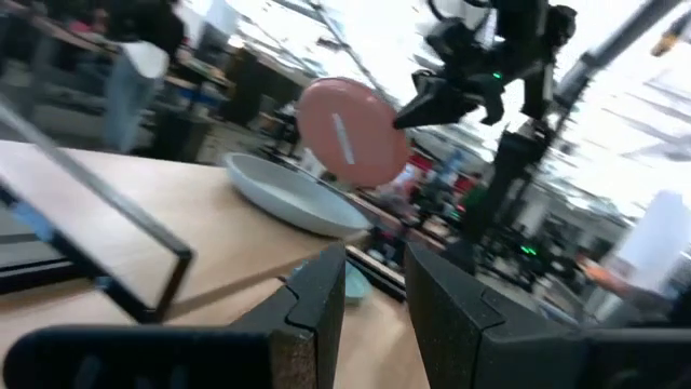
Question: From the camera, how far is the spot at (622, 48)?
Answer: Depth: 194.4 cm.

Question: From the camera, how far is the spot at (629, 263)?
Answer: Depth: 329.5 cm.

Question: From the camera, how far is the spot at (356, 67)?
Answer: Depth: 488.8 cm.

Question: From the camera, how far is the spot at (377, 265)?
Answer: Depth: 88.9 cm.

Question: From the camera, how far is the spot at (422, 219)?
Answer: Depth: 202.6 cm.

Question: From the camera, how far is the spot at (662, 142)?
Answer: Depth: 363.2 cm.

